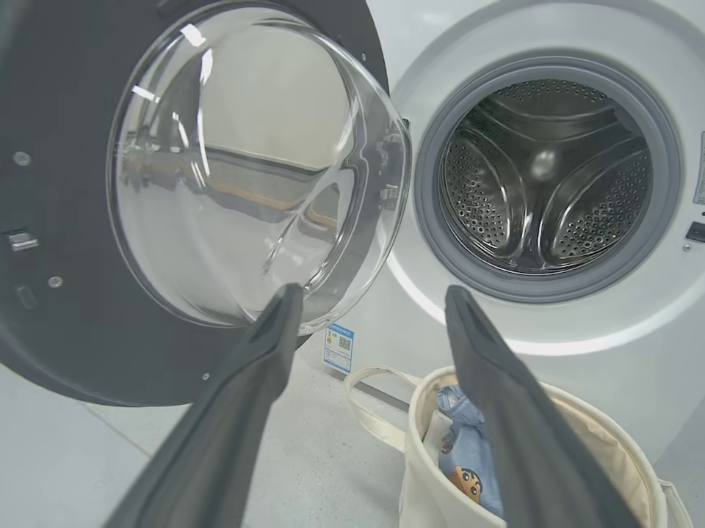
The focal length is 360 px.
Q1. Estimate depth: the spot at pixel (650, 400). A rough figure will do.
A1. roughly 48 cm

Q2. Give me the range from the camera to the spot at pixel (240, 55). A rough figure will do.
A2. roughly 30 cm

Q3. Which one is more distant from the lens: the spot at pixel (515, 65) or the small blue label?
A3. the small blue label

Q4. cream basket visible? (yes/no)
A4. yes

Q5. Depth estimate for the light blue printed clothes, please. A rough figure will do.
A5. roughly 47 cm

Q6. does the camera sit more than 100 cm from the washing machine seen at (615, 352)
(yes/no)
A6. no

